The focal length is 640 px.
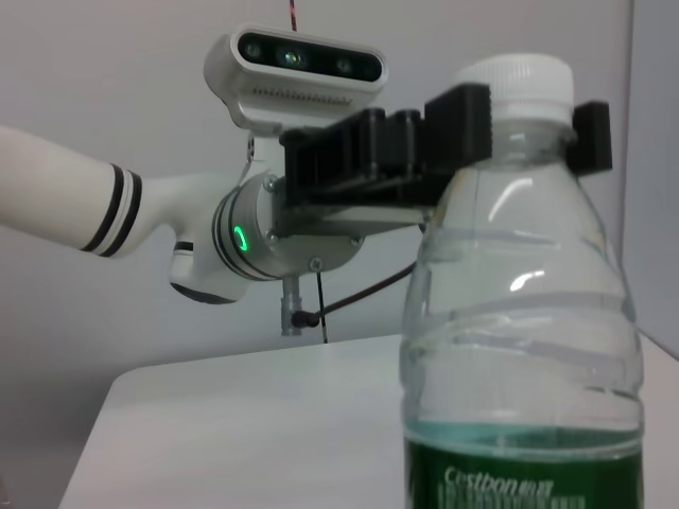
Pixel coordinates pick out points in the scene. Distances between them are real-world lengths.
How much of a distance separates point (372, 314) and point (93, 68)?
40.3cm

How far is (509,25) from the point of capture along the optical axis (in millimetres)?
663

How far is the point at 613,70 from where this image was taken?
688mm

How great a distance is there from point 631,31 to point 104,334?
0.654 metres

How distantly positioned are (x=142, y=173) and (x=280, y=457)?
0.324m

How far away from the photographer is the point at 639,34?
0.662 metres

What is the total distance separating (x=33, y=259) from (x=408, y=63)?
1.453 feet

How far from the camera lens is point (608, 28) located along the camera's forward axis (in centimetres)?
67.2

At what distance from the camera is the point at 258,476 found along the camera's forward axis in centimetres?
53.1

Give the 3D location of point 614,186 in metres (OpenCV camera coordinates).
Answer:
(0.303, -0.080, 0.734)

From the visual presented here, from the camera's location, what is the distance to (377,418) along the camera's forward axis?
599 mm

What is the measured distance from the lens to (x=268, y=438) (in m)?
0.581

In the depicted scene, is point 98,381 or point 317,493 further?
point 98,381

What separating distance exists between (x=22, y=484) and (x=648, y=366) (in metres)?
0.715

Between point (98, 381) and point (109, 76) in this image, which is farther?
point (98, 381)

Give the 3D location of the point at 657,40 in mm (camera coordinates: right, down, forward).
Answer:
(304, -211, 635)

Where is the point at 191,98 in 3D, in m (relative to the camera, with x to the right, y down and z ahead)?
(-0.157, -0.160, 0.652)

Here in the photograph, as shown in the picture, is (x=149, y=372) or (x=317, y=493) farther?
(x=149, y=372)

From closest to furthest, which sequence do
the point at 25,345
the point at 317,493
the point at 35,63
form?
the point at 317,493
the point at 35,63
the point at 25,345

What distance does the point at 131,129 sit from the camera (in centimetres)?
65.4

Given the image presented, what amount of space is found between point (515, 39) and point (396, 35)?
124 mm

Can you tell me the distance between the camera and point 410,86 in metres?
0.674

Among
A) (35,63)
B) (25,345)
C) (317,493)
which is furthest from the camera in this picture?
(25,345)
